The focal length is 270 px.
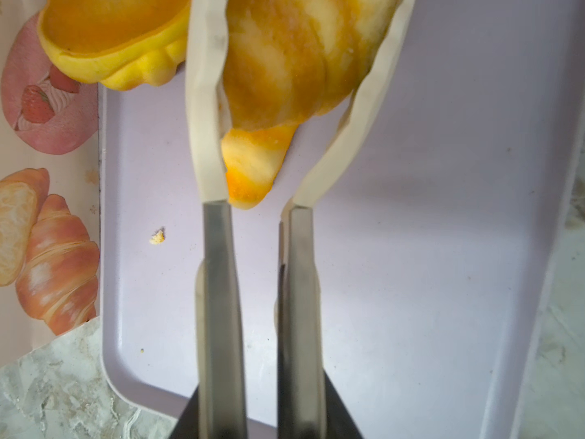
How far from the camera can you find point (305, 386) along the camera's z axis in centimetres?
6.1

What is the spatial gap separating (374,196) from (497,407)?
127 millimetres

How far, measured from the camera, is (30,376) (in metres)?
0.236

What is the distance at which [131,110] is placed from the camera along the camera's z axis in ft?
0.622

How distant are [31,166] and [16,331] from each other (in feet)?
0.313

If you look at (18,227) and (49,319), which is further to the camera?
(49,319)

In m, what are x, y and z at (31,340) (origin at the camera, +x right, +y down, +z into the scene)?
(-0.169, 0.073, 0.160)

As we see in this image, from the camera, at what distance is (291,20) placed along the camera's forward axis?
0.275 feet

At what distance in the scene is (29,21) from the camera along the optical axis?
147 millimetres

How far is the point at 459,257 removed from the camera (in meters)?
0.161

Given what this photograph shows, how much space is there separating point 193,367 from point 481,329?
0.187 meters

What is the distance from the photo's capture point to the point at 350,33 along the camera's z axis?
9.1cm

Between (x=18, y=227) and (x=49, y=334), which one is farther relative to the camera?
(x=49, y=334)

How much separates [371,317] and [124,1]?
0.704 feet

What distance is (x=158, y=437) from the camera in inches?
8.38

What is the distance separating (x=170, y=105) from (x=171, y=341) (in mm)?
162

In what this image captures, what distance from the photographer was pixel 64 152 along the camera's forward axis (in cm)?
17.2

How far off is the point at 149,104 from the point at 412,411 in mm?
254

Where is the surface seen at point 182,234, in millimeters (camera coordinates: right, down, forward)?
(-80, 10, 191)

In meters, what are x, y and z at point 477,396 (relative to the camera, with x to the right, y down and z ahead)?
(0.103, 0.093, 0.166)
